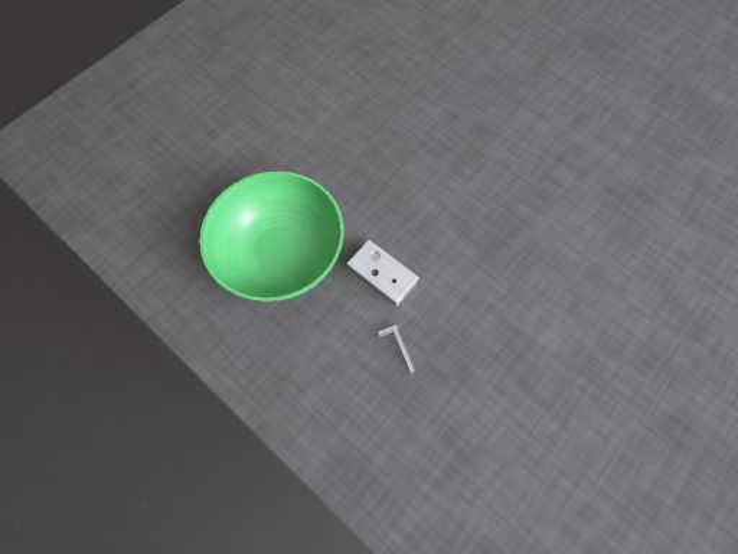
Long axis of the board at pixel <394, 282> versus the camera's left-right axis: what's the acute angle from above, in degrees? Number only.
40

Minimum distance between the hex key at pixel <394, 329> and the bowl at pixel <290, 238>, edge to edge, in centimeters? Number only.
7

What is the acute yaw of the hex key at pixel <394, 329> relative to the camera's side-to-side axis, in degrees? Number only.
69

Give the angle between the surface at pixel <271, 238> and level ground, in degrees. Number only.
0

